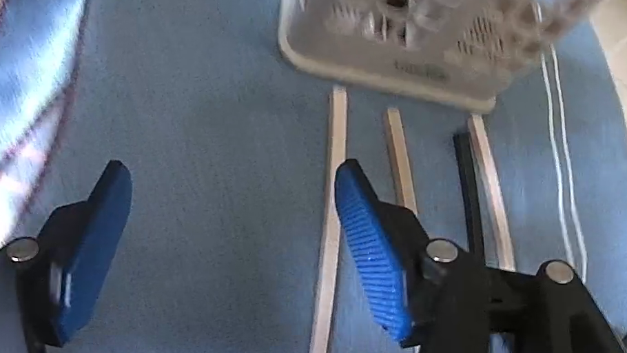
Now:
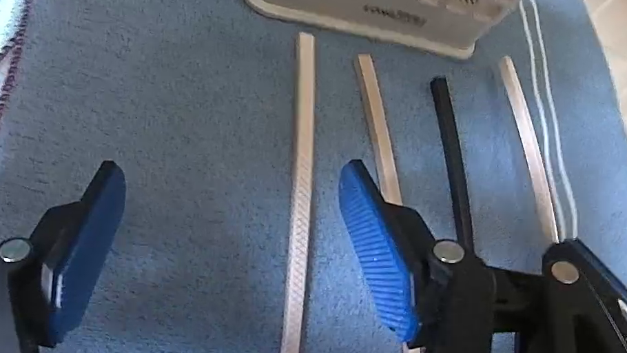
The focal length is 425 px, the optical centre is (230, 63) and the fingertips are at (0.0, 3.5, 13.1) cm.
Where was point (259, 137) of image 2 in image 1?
[292, 187]
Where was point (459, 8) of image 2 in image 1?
[483, 66]
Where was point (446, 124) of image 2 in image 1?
[466, 175]
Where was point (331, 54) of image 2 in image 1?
[361, 108]
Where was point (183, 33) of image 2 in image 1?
[224, 88]
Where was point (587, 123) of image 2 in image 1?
[600, 168]
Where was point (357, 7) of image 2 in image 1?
[388, 64]
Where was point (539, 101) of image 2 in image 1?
[554, 151]
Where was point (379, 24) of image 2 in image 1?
[408, 79]
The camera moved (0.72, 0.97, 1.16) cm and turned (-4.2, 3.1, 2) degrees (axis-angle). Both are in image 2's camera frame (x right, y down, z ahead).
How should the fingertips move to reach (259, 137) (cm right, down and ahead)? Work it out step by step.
Same point in image 1: (292, 187)
Lens distortion: too large to triangulate
Depth ~ 16.1 cm
Right of the camera = (x - centre x) * depth / focal length = (259 - 230) * 16.1 / 425 = 1.1 cm
Down from the camera = (y - centre y) * depth / focal length = (137 - 63) * 16.1 / 425 = 2.8 cm
From the fingertips = (right, down, depth) - fingertips = (1.1, 2.8, 16.1) - (0.0, 3.5, 13.1) = (1.1, -0.7, 3.0) cm
Between the fingers? no
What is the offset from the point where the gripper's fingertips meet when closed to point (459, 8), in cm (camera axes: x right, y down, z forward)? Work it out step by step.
Same point in image 1: (483, 66)
Lens distortion: too large to triangulate
Depth ~ 17.9 cm
Right of the camera ~ 10.9 cm
Down from the camera ~ -2.6 cm
From the fingertips = (right, down, depth) - fingertips = (10.9, -2.6, 17.9) - (0.0, 3.5, 13.1) = (10.9, -6.1, 4.8) cm
Between the fingers? no
